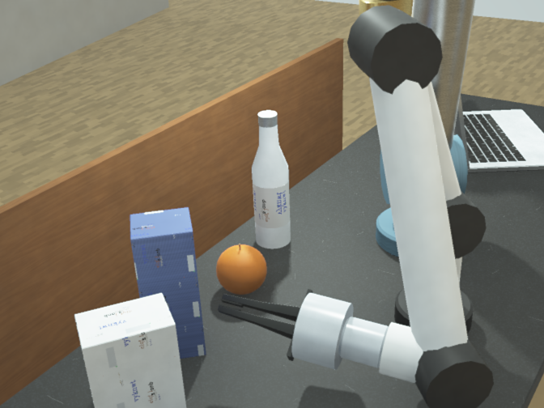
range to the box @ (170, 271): 87.0 centimetres
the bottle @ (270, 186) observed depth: 111.8 centimetres
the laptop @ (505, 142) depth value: 148.7 centimetres
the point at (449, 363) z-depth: 76.5 centimetres
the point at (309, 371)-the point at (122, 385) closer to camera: the point at (122, 385)
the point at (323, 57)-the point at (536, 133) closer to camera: the point at (536, 133)
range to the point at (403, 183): 77.4 centimetres
